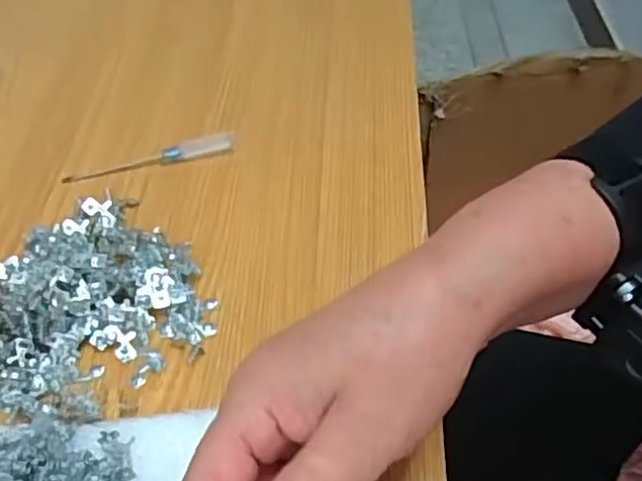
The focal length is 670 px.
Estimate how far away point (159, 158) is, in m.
0.45
